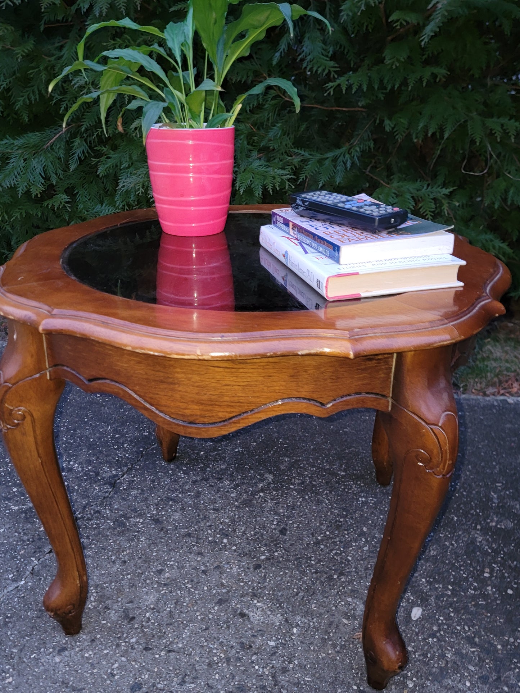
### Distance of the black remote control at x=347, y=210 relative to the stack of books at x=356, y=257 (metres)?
0.098 metres.

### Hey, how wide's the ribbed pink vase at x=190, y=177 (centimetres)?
11.4 centimetres.

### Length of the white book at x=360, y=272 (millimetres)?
228 millimetres.

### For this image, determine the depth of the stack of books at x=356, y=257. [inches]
36.5 inches.

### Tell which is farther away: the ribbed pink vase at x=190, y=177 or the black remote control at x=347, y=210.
The ribbed pink vase.

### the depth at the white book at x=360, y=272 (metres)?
0.926 metres.

